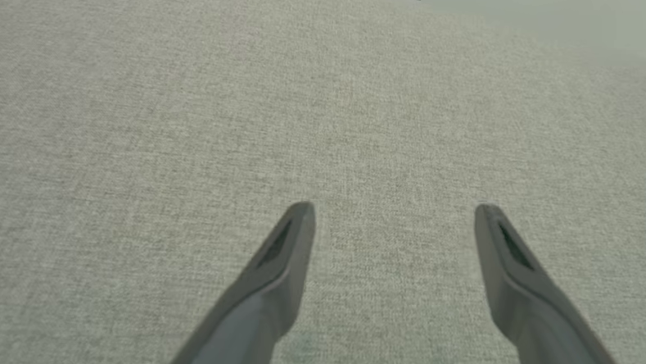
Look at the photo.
more distant of the surface at (352, 66) / the surface at (571, 18) ... the surface at (571, 18)
measured depth of the surface at (202, 197) ... 172 millimetres
the surface at (291, 7) to the surface at (216, 257) depth separation ... 152 millimetres
the surface at (216, 257) to the surface at (352, 66) dist ... 153 millimetres
nearer item, the surface at (6, 324) vs the surface at (98, 34) ... the surface at (6, 324)
straight-line distance the surface at (98, 34) to the surface at (291, 7) ... 129 millimetres
